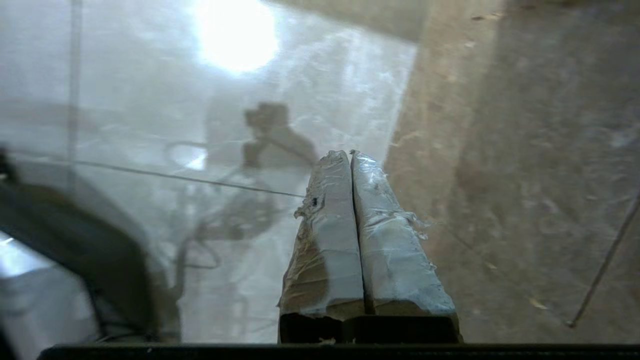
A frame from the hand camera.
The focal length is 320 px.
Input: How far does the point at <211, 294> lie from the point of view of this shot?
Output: 66.0 centimetres
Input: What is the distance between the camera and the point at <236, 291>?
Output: 66.8 centimetres
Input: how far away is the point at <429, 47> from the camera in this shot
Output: 52.4 centimetres
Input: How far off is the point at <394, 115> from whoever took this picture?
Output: 61.5 centimetres
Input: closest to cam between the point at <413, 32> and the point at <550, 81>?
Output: the point at <550, 81>
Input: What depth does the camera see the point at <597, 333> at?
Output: 23.2 centimetres
